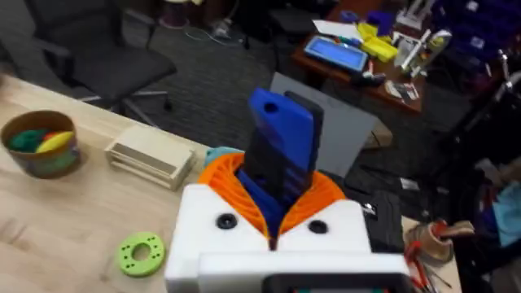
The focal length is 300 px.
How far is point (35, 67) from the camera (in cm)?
215.2
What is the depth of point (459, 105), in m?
3.251
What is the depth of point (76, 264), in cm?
57.9
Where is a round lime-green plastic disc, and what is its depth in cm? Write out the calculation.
Location: (136, 268)
Endpoints: (141, 232), (141, 276)
Apparent size = 276 - 232 = 44 px
Real size: about 8.8 cm
Distance from the camera = focal length * real size / apparent size = 300 * 8.8 / 44 = 60.0 cm
